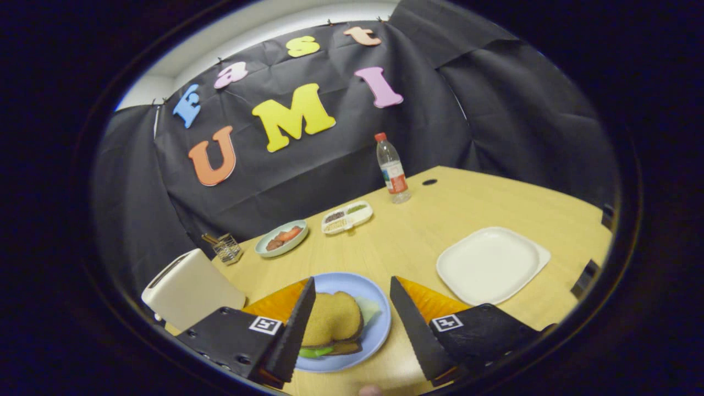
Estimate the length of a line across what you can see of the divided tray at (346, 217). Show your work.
Physical size ≈ 16.5 cm
Opposite edges: (321, 228), (371, 207)
Apparent size = √((371 − 321)² + (228 − 207)²) = 54 px
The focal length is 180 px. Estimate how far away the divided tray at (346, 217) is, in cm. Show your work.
Depth = focal length × physical size / apparent size = 180 × 16.5 / 54 = 55.0 cm
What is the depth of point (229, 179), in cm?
71.2
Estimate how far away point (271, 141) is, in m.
0.729
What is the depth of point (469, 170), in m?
0.898
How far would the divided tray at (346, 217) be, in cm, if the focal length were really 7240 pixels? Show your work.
Depth = focal length × physical size / apparent size = 7240 × 16.5 / 54 = 2212.2 cm
